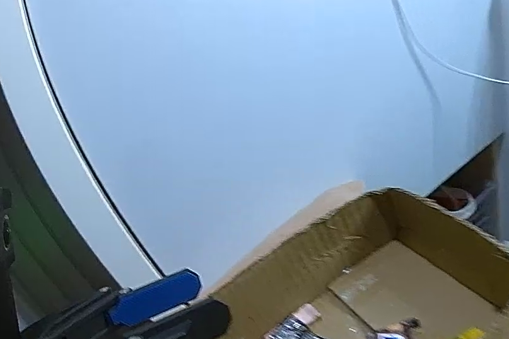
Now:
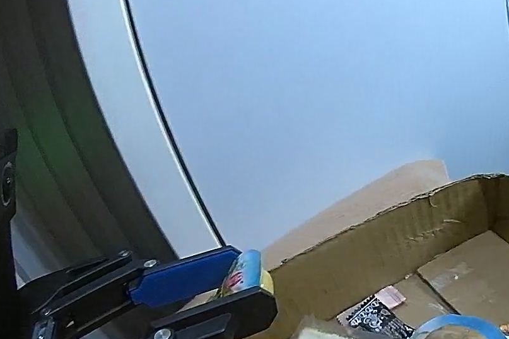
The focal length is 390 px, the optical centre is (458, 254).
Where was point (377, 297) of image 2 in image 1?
[295, 316]
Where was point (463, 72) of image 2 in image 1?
[367, 95]
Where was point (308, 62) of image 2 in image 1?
[215, 117]
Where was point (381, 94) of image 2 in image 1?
[288, 132]
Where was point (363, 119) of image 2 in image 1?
[276, 157]
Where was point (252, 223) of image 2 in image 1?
[194, 266]
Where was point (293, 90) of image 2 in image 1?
[206, 144]
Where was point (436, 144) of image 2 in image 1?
[354, 166]
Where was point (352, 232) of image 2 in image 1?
[261, 262]
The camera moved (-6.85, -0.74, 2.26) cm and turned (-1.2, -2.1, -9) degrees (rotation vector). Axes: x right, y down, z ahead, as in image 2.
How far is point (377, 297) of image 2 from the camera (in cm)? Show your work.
Match in image 1: (295, 316)
Lens distortion: too large to triangulate
Depth by eye ≈ 28.1 cm
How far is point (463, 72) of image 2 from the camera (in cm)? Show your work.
Match in image 1: (367, 95)
Lens distortion: too large to triangulate
Depth by eye ≈ 41.3 cm
